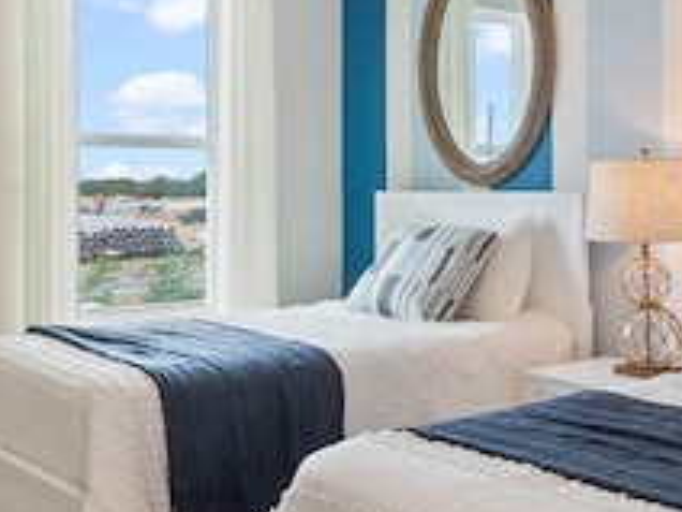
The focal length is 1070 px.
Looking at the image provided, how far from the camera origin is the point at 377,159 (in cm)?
468

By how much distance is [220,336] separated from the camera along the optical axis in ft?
10.4

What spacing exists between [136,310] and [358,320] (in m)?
1.08

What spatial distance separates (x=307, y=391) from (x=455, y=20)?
202cm

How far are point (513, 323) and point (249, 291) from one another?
49.0 inches

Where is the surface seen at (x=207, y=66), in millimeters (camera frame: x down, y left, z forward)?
(-781, 558, 4440)

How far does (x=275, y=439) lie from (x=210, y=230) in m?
1.84

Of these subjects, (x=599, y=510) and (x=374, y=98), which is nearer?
(x=599, y=510)

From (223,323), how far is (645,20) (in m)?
1.72

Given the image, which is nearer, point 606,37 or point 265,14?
point 606,37

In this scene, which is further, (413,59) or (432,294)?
(413,59)

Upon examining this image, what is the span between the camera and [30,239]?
3811 mm

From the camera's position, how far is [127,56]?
13.9ft

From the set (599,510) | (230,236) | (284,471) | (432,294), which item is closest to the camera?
(599,510)

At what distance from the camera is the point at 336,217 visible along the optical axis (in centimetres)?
486

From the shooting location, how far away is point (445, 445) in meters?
1.91

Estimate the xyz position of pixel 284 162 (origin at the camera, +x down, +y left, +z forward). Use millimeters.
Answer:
(-403, 252, 4676)

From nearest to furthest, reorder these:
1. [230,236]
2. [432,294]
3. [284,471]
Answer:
[284,471], [432,294], [230,236]

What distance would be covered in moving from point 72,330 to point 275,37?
1.87 m

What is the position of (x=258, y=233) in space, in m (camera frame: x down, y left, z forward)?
(-0.09, 0.35, 4.44)

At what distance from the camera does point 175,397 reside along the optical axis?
102 inches

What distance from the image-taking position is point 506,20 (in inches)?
161

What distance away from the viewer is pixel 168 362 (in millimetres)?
2755
